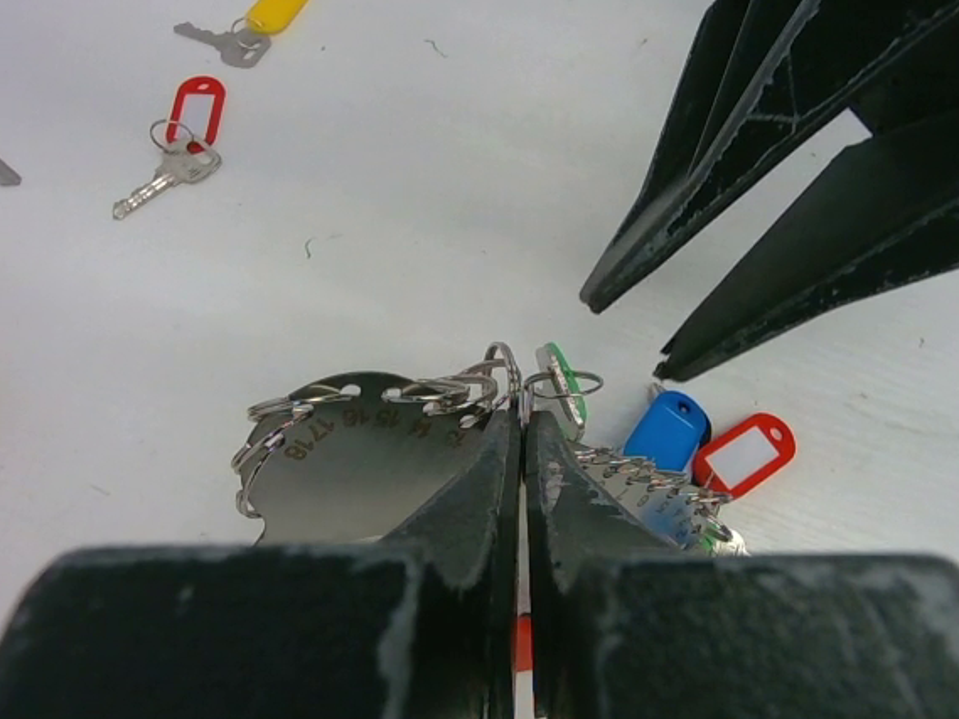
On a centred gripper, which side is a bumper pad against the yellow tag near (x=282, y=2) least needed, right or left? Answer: Right
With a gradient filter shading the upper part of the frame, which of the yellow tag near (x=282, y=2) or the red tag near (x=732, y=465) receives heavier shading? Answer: The yellow tag
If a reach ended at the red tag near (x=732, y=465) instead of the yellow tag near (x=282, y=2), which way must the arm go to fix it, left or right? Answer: Left
